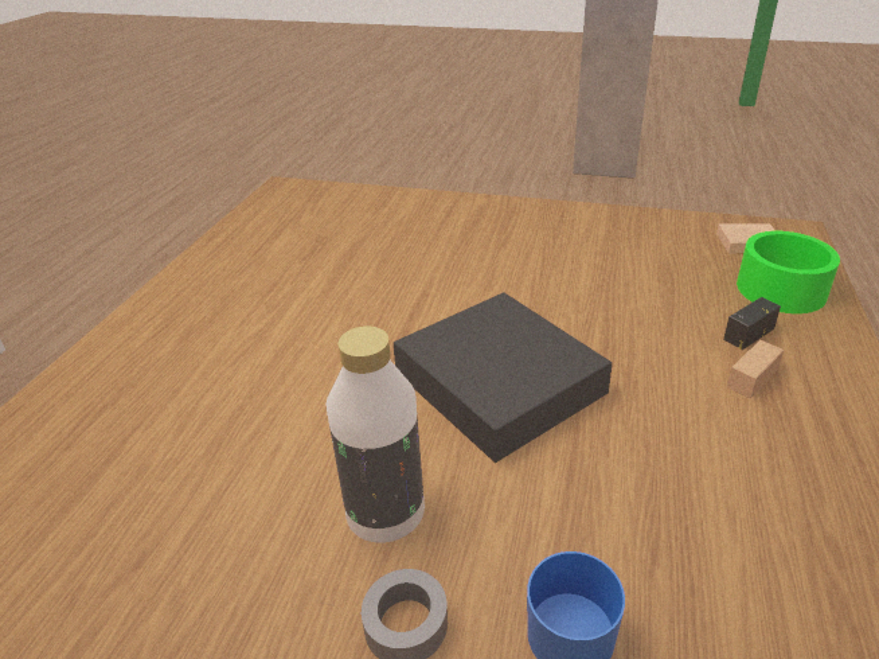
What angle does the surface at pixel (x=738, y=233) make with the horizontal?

Approx. 0°.

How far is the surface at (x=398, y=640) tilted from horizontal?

Approx. 2°.

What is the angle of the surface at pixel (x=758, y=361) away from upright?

Approx. 89°.

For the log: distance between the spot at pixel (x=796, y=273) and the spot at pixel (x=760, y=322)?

Approx. 74 mm.

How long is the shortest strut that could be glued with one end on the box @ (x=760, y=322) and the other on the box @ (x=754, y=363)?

Approx. 15 mm.

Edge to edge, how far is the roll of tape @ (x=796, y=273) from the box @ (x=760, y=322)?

Approx. 28 mm.

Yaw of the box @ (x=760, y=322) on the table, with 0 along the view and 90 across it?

Approx. 56°.

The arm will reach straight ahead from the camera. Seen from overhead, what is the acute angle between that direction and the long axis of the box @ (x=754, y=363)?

Approx. 49°.

